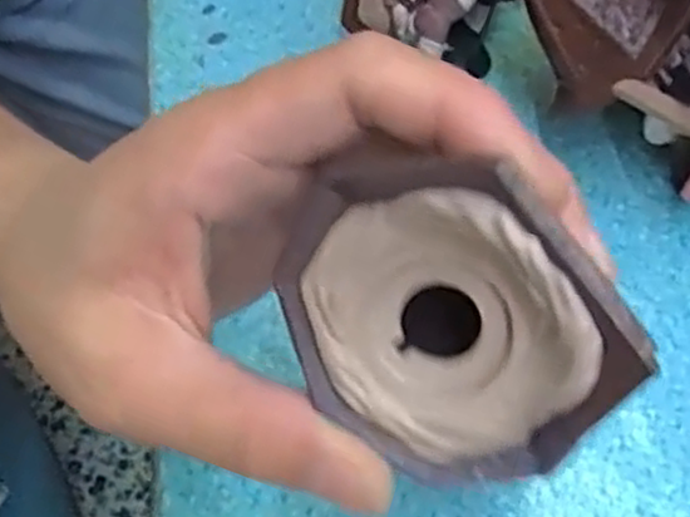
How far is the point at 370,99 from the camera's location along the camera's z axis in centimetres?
15.2

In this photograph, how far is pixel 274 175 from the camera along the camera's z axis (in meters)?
0.167

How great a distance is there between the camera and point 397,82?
0.150 m

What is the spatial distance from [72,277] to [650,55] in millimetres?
187

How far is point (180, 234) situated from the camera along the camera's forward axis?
172 millimetres

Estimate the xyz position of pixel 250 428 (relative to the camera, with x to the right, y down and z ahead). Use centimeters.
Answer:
(-1.8, 3.2, 17.0)

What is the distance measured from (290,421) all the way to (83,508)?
11.83 inches

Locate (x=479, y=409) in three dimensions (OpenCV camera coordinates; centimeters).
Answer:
(2.5, 2.7, 16.2)

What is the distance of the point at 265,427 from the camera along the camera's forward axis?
16.9cm

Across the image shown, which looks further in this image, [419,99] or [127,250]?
[127,250]

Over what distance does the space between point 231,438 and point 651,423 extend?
0.149 metres

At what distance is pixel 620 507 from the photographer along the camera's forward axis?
25.7 cm

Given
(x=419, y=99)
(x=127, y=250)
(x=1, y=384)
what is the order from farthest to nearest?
(x=1, y=384) > (x=127, y=250) > (x=419, y=99)

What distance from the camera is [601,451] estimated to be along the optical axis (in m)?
0.265

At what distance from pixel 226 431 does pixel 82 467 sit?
0.988 ft

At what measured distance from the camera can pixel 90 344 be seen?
177 millimetres

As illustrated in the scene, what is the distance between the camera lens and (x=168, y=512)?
0.891 feet

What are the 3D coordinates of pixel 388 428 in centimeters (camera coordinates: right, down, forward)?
(0.8, 3.1, 16.7)

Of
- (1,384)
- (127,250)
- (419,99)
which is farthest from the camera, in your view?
(1,384)

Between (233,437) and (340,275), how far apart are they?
0.039 m

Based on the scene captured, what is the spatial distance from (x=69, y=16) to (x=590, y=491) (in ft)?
1.556

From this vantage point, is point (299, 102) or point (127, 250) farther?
point (127, 250)
